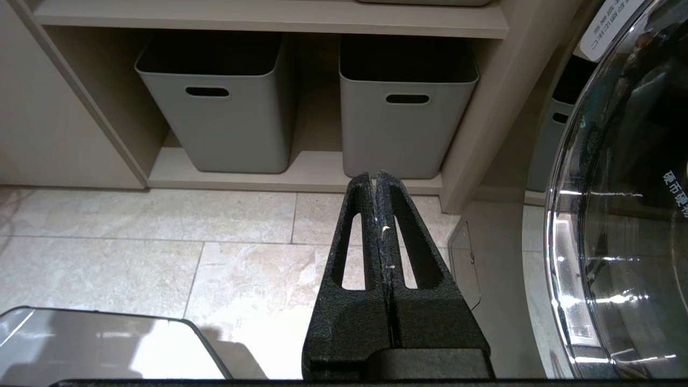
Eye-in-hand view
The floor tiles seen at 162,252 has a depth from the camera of 30.2 in.
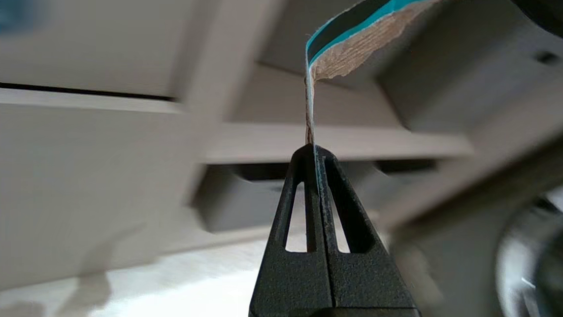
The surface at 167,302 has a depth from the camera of 28.6 in.
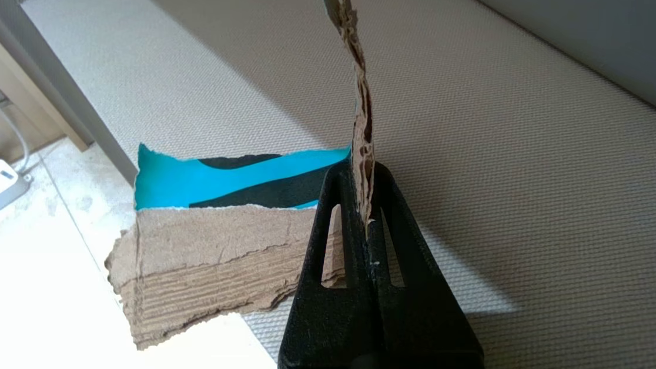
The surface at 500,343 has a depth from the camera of 4.1 in.
